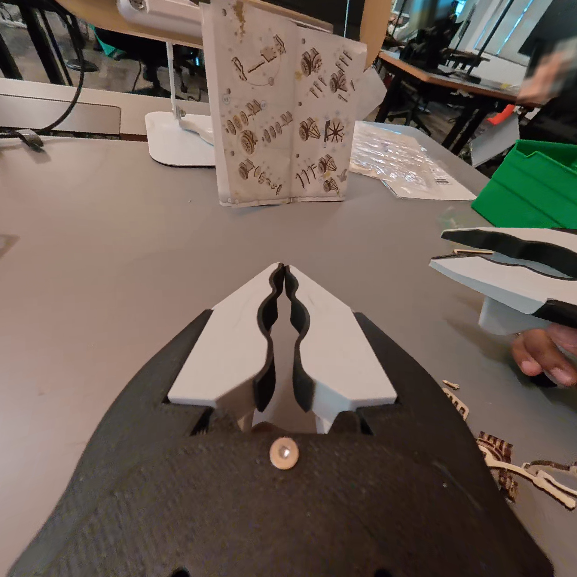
The distance from the camera to the green bin near (530, 193) comes out to 34 cm.
Relative to the camera, the instruction sheet near (281, 125) sits at a depth of 26 cm.
The straight-line distance between the green bin near (530, 193) and the instruction sheet near (281, 125) is 36 cm.
Relative to the camera, the spot at (493, 59) sits at a depth of 480 cm.
The spot at (217, 317) is at a depth of 9 cm.
Relative to the spot at (248, 45), the spot at (41, 1) is further back by 75 cm.
Taking depth into account, the spot at (224, 167) and the spot at (41, 1) are 155 cm apart.
From the lens, the spot at (203, 19) is about 20 cm away.
